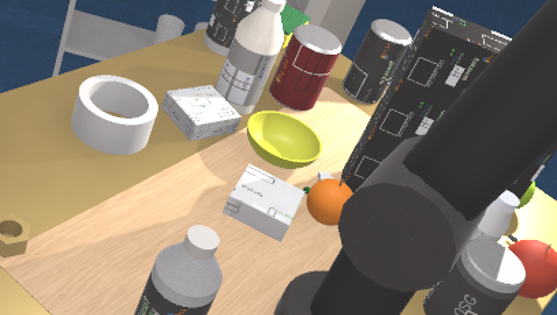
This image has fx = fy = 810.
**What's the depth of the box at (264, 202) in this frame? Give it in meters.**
I'd say 0.967 m.

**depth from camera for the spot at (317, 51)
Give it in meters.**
The spot at (317, 51) sits about 1.148 m away.

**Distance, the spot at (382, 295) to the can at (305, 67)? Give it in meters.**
It comes to 0.469 m.

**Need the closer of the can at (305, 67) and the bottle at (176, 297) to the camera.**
Closer: the bottle

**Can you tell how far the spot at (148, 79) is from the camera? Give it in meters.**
I'd say 1.137 m.

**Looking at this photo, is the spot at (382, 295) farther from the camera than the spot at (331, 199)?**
Nope

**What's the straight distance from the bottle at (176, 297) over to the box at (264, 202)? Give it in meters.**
approx 0.274 m

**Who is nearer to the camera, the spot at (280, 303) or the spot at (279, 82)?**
Should be the spot at (280, 303).

